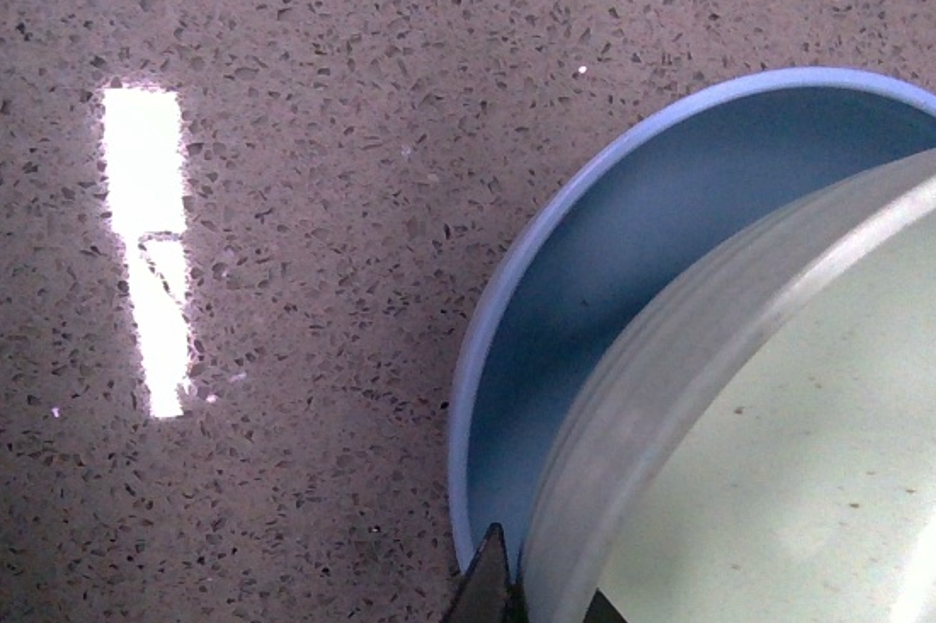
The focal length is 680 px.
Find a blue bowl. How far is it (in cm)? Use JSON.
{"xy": [538, 351], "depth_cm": 14.9}
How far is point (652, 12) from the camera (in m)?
0.16
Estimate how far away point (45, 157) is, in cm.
14.0
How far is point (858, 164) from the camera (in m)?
0.13
